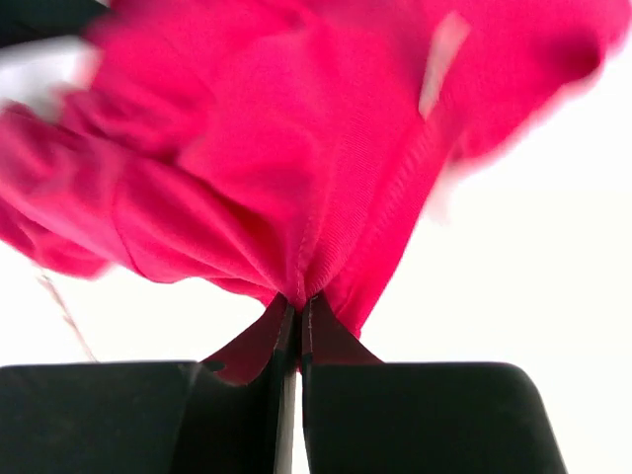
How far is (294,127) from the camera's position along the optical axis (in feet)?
0.618

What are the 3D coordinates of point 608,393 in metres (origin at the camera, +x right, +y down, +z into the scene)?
(0.165, 0.087, 0.219)

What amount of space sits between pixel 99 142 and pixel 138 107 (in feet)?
0.108

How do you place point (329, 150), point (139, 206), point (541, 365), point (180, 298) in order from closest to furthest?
1. point (329, 150)
2. point (139, 206)
3. point (541, 365)
4. point (180, 298)

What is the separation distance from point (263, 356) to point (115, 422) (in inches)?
1.93

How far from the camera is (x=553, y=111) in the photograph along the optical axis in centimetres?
21.9

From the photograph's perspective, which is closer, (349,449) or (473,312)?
(349,449)

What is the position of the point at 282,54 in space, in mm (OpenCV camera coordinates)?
(-17, -91, 191)

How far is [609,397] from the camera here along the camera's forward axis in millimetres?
219

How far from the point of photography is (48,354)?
267 millimetres

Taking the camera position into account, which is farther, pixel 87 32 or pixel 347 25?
pixel 87 32

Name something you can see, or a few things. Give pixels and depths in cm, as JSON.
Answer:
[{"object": "t-shirt", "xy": [248, 148], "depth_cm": 19.7}]

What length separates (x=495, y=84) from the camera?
0.183 meters

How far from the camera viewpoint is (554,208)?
0.222 metres

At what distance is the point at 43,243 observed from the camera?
0.793 ft

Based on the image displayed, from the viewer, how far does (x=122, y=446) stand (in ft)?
0.097

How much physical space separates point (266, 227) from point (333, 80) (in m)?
0.077

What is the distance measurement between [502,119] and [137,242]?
0.648 ft
